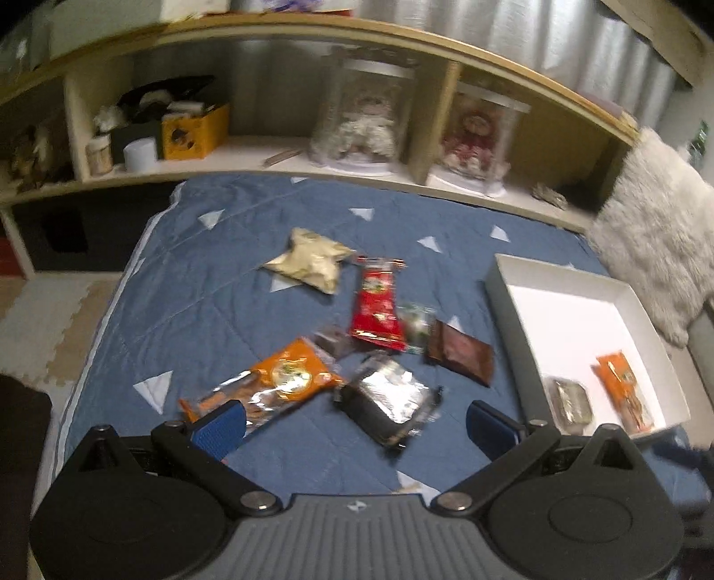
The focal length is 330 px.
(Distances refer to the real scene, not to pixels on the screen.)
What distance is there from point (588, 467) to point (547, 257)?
566 millimetres

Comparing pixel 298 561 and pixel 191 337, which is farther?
pixel 191 337

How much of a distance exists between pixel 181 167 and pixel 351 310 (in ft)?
1.504

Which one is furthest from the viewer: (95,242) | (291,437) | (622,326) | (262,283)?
(95,242)

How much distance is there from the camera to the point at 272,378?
0.260 m

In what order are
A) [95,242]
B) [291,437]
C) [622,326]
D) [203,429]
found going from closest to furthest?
[203,429]
[291,437]
[622,326]
[95,242]

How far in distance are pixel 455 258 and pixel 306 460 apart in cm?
34.9

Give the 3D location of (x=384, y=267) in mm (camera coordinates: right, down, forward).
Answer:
(32, -64, 374)

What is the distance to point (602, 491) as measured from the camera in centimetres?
5.2

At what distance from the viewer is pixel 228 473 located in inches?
2.79

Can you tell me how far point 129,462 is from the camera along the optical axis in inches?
2.57

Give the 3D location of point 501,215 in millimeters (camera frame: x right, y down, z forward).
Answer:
(281, -210, 575)

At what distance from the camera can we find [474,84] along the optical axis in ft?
1.528

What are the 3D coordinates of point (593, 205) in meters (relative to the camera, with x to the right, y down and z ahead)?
(0.732, -0.367, 0.785)

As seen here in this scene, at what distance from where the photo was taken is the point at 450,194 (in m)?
0.583

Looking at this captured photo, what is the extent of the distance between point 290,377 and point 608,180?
1.102m

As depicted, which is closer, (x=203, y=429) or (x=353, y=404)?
(x=203, y=429)

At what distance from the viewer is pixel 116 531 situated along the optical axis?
41mm

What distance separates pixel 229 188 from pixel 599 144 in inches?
40.84

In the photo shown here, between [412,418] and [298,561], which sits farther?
[412,418]

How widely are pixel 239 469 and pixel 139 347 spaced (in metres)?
0.154

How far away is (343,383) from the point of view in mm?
286

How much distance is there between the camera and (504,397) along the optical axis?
0.334 meters
